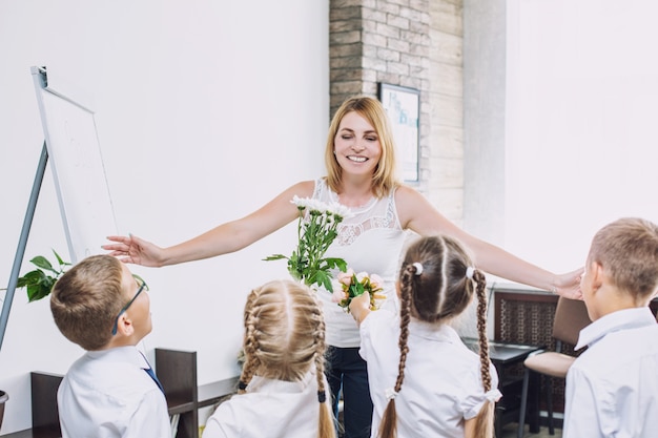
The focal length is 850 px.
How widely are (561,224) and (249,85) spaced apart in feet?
8.06

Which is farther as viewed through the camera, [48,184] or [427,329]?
[48,184]

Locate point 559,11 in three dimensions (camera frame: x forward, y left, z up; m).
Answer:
(5.78, -1.56, 1.41)

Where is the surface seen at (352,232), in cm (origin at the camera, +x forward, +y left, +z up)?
(279, -8, -4)

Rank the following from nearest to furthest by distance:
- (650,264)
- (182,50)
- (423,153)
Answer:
(650,264)
(182,50)
(423,153)

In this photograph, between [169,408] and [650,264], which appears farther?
[169,408]

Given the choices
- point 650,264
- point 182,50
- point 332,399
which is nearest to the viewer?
point 650,264

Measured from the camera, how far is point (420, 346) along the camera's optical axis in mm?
2092

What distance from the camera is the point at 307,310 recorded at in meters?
1.99

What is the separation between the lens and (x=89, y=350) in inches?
78.0

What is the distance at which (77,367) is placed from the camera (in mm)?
1957

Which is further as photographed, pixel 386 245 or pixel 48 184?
pixel 48 184

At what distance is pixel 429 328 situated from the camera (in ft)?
6.88

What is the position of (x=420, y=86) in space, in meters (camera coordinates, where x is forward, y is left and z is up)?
(5.51, -0.60, 0.86)

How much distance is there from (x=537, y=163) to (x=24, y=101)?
3.66m

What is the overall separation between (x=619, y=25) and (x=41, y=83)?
4.25 m

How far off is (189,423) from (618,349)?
2452 millimetres

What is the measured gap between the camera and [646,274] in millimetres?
1925

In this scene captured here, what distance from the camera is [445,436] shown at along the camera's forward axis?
205 centimetres

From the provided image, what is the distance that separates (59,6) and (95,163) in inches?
42.3

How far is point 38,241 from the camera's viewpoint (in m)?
3.41

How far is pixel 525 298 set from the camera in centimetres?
553

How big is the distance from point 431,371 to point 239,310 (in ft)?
8.39
